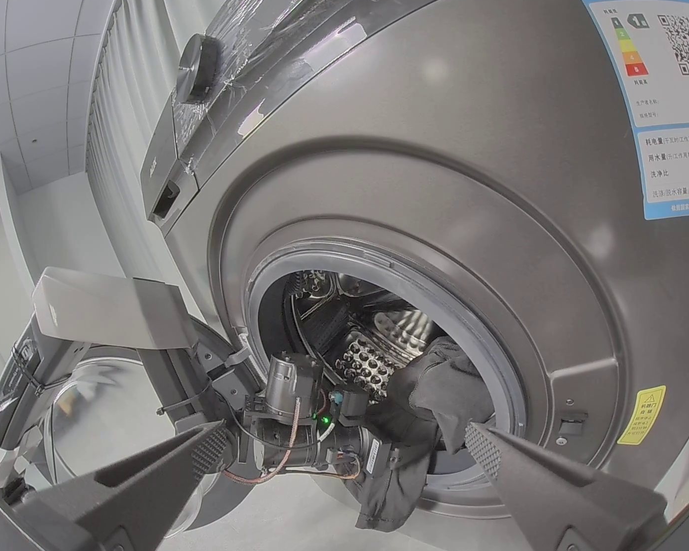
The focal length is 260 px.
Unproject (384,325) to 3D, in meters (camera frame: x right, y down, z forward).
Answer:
(0.097, 0.120, 0.609)

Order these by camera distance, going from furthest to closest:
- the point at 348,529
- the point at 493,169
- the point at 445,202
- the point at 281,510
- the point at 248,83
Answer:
the point at 281,510 > the point at 348,529 > the point at 248,83 > the point at 445,202 > the point at 493,169

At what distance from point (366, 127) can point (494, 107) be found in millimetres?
63

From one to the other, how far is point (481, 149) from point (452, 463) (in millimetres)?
308

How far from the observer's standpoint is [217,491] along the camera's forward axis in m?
0.323

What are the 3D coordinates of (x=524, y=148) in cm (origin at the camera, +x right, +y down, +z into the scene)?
(7.6, -5.5, 9.1)

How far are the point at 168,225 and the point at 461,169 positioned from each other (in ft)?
1.276

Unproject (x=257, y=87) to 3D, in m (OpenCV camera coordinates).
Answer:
(-0.057, -0.127, 0.147)

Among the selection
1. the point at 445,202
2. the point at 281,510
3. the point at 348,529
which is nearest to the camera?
the point at 445,202

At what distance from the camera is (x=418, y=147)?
4.68 inches

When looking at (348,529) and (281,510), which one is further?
(281,510)

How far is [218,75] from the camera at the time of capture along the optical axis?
154mm

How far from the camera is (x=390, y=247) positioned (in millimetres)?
162

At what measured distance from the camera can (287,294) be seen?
33.7 centimetres

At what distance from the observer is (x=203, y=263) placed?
314 mm

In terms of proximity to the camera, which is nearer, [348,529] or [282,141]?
[282,141]

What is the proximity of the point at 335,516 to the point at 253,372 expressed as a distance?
469 millimetres

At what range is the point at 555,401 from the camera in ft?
0.424

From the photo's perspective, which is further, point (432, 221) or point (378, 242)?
point (378, 242)

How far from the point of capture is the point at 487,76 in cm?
8.6

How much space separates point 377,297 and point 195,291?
1.230 feet

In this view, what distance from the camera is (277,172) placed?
0.602 feet

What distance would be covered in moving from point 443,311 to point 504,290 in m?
0.038
